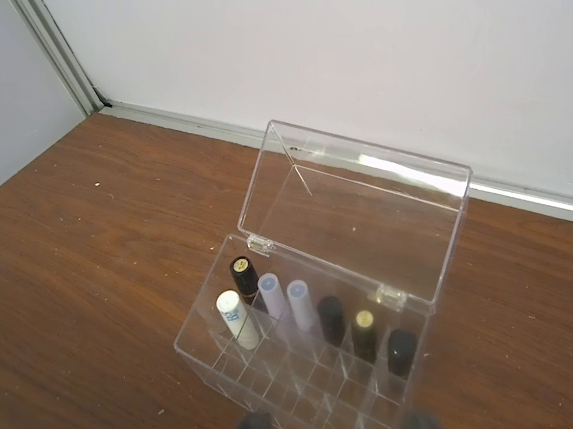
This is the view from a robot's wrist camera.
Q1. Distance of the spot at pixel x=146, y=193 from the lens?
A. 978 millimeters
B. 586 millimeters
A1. B

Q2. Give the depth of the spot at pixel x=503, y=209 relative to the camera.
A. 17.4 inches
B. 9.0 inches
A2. A

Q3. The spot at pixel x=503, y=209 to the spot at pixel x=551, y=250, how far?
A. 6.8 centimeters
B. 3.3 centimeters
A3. A

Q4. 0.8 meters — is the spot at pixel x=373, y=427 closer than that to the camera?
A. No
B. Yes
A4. B

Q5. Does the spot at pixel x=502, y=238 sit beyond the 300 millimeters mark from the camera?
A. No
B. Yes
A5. B

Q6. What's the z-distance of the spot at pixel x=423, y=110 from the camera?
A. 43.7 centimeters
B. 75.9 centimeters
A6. A

